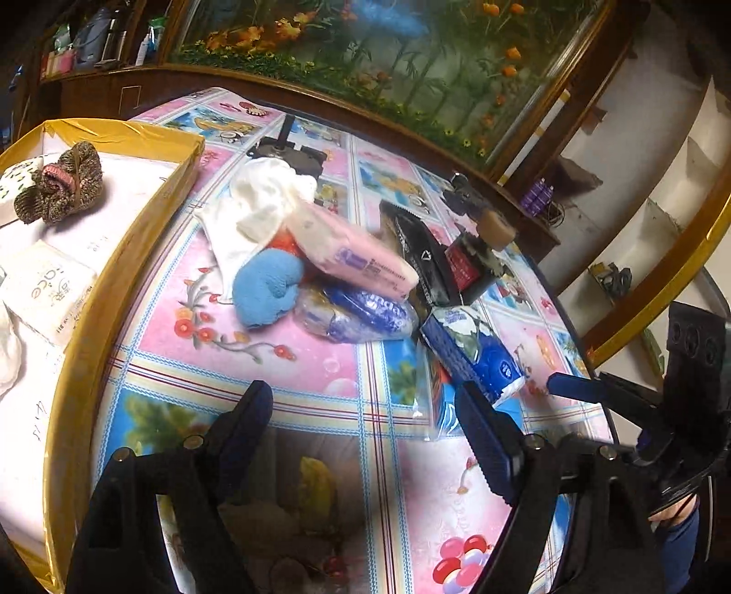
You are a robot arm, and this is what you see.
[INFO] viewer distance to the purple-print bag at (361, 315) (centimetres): 17
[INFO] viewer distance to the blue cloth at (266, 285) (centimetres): 15
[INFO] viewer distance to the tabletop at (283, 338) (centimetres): 17
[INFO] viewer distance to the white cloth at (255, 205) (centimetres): 16
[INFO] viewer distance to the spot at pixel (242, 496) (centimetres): 10
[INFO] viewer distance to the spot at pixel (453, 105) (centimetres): 109
